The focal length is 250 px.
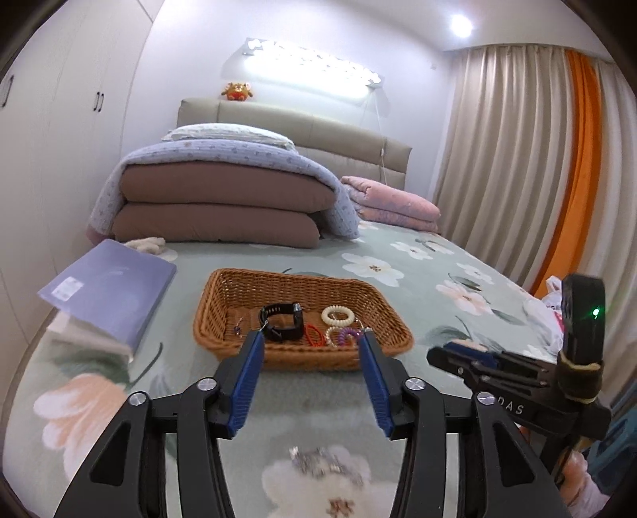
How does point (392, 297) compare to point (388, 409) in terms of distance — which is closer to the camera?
point (388, 409)

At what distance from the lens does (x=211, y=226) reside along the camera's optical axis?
59.5cm

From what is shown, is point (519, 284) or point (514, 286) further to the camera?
point (519, 284)

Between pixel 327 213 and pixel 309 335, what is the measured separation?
1.741ft

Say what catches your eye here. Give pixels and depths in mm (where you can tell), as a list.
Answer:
- cream spiral hair tie [337,317]
- pink blanket [394,207]: 1361 mm
- red hair tie [315,335]
- purple spiral tie [343,336]
- brown wicker basket [223,295]: 377 mm
- small earring [238,327]: 341 mm

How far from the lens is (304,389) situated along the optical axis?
0.282 m

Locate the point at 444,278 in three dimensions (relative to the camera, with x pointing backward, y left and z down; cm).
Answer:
(-76.5, -45.0, 1.9)

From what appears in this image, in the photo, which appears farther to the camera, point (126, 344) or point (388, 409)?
point (126, 344)

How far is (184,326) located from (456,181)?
2346 millimetres

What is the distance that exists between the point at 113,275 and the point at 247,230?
0.381m

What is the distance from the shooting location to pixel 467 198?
173.1cm

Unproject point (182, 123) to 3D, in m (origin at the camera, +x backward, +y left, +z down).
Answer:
(-1.256, 0.883, -1.005)

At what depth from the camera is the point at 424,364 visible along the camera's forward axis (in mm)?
361

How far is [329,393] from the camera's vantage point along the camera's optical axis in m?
0.284

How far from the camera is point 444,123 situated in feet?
6.374

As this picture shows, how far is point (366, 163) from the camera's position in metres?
1.785

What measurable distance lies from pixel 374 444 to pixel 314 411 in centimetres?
8.2

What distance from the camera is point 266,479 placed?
16.8 centimetres
